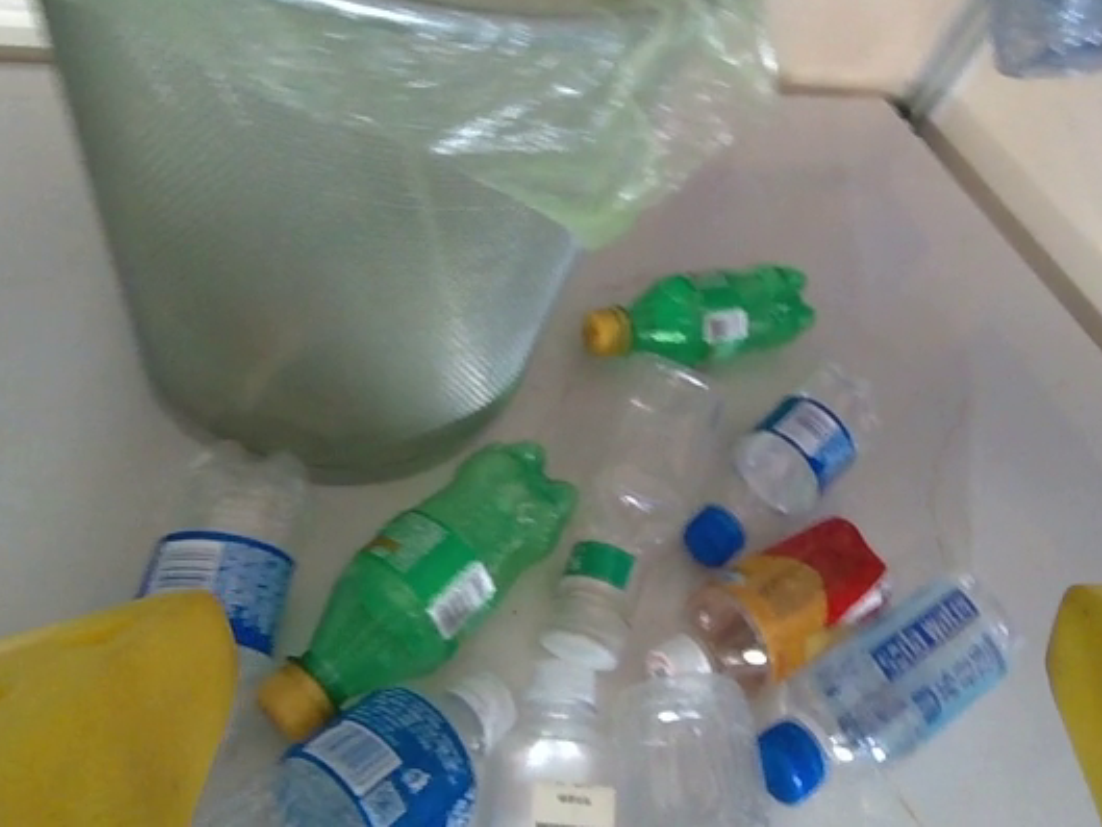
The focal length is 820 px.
(1) If this photo were rotated 90 degrees clockwise, would the blue-capped bottle at 813,436 end up below or above the yellow cap at 294,700?
Solution: below
(2) To slide the yellow cap at 294,700 to the horizontal centre of the photo, which way should it move, right or left?
Solution: right
(3) In a Cartesian frame with y pointing up over the image, would subtracting the y of the yellow cap at 294,700 from the y of the blue-capped bottle at 813,436 give a negative or positive number?
Solution: positive
(4) A robot reported the blue-capped bottle at 813,436 as the less distant object compared with the yellow cap at 294,700. Was that report accurate?
Solution: no
